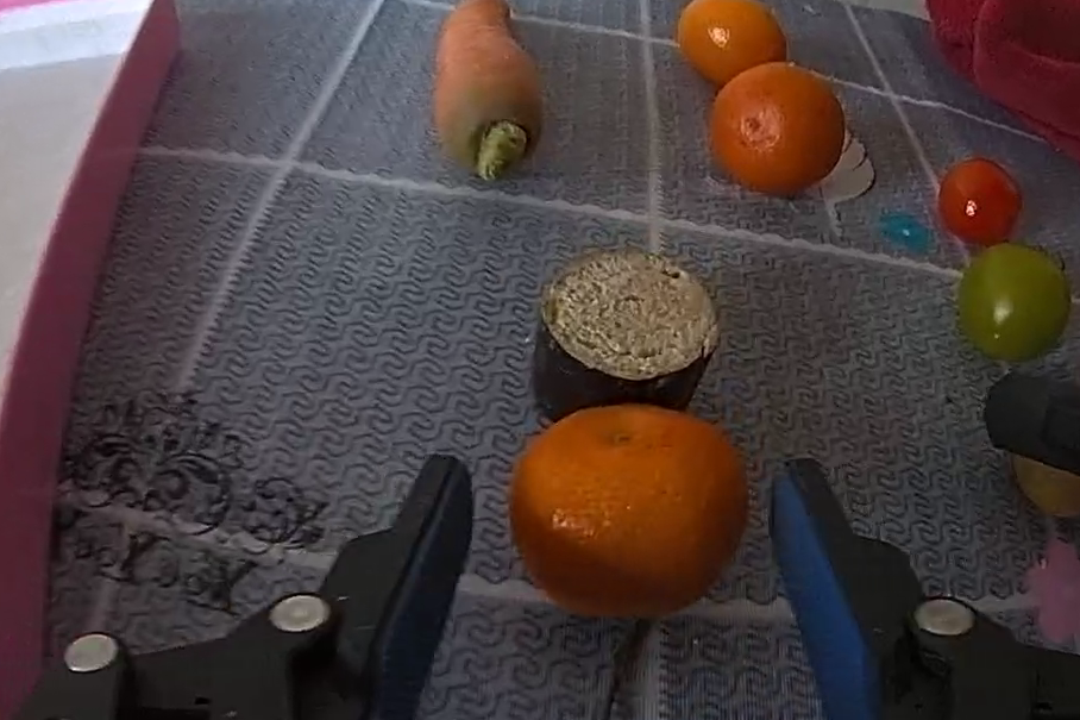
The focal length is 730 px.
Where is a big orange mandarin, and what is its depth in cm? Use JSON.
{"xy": [627, 505], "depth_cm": 10.5}
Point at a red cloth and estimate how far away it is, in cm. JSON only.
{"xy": [1024, 22], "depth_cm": 25.0}
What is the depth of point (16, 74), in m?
0.191
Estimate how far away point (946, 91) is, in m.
0.297
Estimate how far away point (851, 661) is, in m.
0.074
